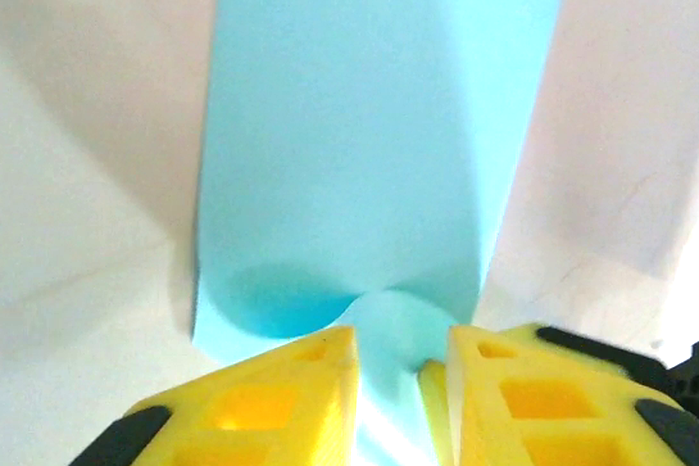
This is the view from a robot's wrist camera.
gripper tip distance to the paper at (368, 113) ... 56 mm
